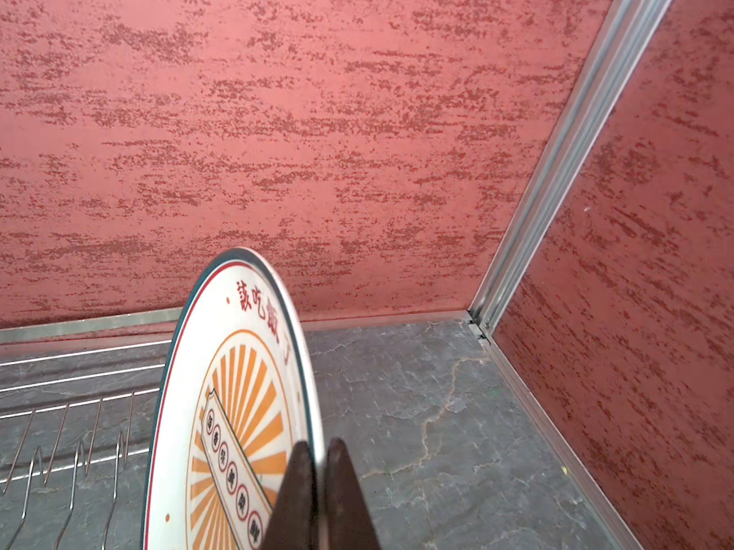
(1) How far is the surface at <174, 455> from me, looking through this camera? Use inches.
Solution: 7.5in, roughly.
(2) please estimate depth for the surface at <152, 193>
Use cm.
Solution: Roughly 33.8cm from the viewpoint.
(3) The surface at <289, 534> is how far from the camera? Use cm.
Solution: Depth: 6.6cm.
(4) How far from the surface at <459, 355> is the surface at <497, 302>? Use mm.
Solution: About 127mm apart.
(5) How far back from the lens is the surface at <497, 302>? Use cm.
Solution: The depth is 60.1cm.
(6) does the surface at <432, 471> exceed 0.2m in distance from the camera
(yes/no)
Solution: Yes.
